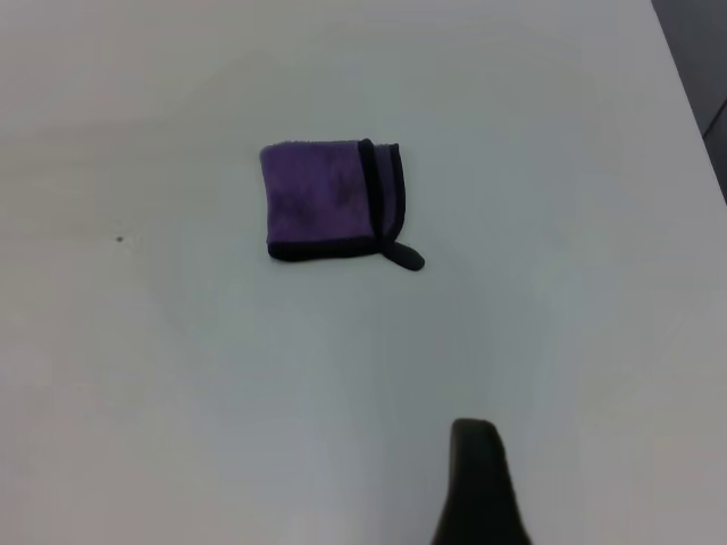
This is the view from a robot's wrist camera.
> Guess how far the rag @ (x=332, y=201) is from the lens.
58.0 centimetres.
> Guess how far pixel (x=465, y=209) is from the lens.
59.0 centimetres.
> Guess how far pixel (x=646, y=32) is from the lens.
69.8 centimetres.
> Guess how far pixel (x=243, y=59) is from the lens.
67.2 centimetres.
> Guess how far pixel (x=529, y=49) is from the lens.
68.4 centimetres.
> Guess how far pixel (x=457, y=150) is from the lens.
62.2 centimetres.
